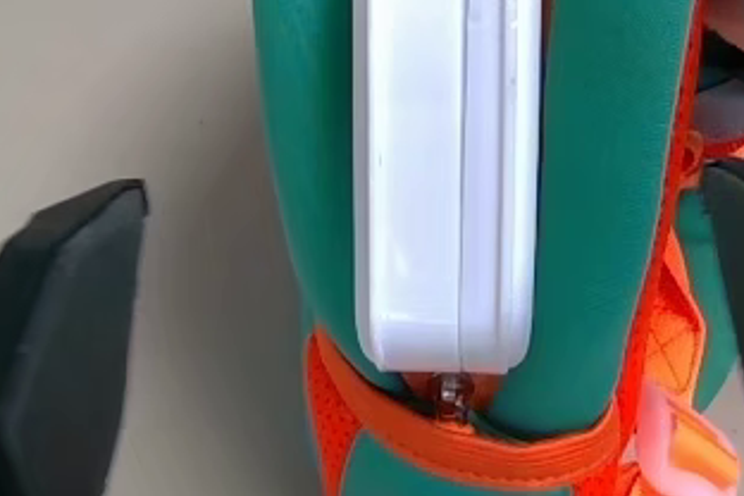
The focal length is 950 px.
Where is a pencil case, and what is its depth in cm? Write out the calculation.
Location: (451, 103)
Edge pixels: (354, 128), (540, 128)
Apparent size = 540 - 354 = 186 px
True size ≈ 3.0 cm
Depth = focal length · true size / apparent size = 950 · 3.0 / 186 = 15.3 cm
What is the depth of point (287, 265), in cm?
36.1
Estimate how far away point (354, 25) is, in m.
0.154
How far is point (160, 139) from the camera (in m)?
0.402
